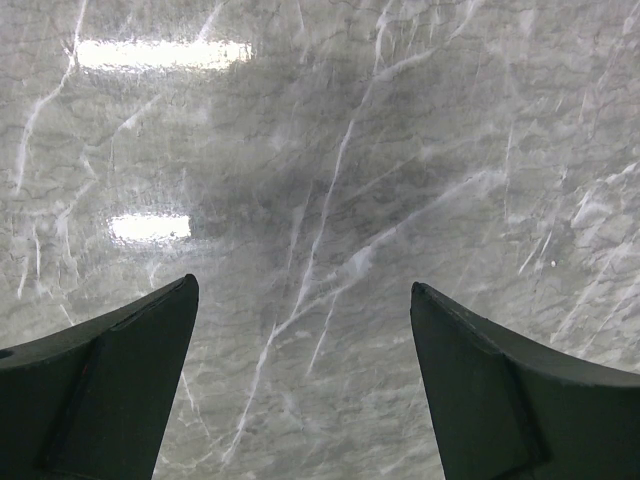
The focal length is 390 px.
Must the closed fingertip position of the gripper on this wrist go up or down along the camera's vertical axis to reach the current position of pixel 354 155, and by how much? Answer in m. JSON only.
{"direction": "up", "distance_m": 0.061}

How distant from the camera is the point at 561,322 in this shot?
0.835 ft

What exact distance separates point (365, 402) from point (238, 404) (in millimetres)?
82

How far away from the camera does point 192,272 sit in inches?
8.13

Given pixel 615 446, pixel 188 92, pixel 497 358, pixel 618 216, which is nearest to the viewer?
pixel 615 446

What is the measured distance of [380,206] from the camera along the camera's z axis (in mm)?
208

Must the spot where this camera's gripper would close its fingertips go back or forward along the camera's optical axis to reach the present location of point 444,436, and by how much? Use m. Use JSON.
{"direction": "back", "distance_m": 0.040}

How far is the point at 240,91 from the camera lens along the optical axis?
178 millimetres

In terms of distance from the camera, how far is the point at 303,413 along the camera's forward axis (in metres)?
0.253

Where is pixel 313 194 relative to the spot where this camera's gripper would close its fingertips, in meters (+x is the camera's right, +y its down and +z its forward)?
(0.003, -0.042, 0.051)

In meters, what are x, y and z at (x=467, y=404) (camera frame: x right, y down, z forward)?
(0.036, 0.039, 0.093)

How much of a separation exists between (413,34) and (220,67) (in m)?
0.089

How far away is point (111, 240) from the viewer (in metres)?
0.195

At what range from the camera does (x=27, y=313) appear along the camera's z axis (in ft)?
0.664

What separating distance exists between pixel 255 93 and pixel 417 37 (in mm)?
79

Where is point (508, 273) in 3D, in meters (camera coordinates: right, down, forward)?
(0.114, 0.019, 0.234)

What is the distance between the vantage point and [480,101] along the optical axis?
194 mm

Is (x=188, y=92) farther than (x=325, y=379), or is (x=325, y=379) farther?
(x=325, y=379)

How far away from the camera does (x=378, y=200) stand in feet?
0.676

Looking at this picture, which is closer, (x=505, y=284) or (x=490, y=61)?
(x=490, y=61)

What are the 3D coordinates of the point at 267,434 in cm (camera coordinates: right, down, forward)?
(-3.4, 12.6, 25.5)

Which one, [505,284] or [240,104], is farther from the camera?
[505,284]

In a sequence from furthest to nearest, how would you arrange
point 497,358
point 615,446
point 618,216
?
point 618,216, point 497,358, point 615,446

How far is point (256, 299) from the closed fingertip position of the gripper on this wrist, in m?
0.075

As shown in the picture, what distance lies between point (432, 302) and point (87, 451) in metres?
0.097

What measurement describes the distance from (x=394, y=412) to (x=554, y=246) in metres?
0.147

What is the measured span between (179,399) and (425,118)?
213 millimetres
